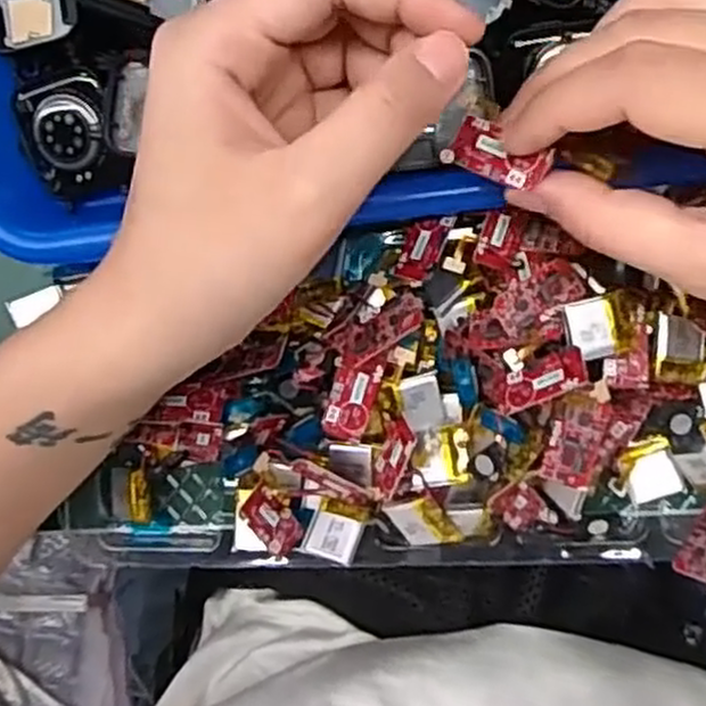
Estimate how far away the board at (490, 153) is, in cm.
23.2
